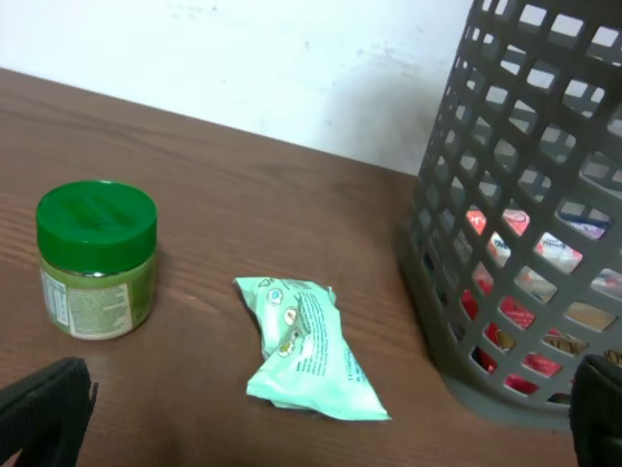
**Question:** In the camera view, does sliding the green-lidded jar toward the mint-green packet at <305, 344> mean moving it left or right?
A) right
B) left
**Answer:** A

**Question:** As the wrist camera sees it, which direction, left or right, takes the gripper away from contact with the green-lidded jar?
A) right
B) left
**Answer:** A

